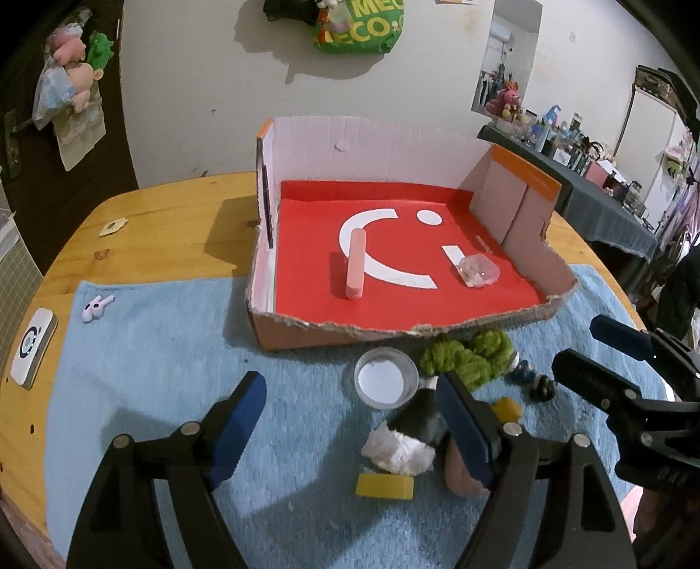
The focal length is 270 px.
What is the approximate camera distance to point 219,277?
0.22m

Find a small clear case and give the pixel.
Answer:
[478, 270]

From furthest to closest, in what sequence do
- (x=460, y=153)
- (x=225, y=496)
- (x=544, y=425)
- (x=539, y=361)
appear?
1. (x=460, y=153)
2. (x=539, y=361)
3. (x=544, y=425)
4. (x=225, y=496)

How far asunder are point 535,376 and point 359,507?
0.16 metres

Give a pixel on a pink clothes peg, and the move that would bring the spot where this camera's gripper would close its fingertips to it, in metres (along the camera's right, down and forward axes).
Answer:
[355, 265], offset (0.004, -0.064, 0.072)

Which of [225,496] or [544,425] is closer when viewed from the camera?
[225,496]

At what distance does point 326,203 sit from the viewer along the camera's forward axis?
0.30m

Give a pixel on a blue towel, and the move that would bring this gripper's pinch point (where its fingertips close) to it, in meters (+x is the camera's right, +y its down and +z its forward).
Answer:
[175, 377], offset (-0.120, 0.016, 0.021)

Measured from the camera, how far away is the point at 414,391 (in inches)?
6.21

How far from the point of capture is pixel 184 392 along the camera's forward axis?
14.6 cm

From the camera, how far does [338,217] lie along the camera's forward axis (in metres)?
0.29

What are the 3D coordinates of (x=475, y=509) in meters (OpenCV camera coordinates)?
(0.076, 0.125, 0.114)

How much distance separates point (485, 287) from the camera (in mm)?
233

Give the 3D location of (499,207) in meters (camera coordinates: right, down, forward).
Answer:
(0.189, -0.122, 0.288)

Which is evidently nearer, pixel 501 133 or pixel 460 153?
pixel 460 153

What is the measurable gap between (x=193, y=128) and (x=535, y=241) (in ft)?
4.56

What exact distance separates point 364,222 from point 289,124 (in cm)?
13.7

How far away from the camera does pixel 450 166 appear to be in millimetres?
295

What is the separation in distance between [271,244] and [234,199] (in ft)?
0.45

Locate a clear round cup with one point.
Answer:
(385, 379)

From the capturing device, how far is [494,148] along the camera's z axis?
0.27 metres

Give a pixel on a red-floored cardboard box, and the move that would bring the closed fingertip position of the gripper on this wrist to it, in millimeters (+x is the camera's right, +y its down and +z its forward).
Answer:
[475, 322], offset (76, -23, 19)

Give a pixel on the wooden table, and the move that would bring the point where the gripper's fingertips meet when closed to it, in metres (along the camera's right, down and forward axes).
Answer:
(166, 219), offset (-0.243, -0.146, 0.151)
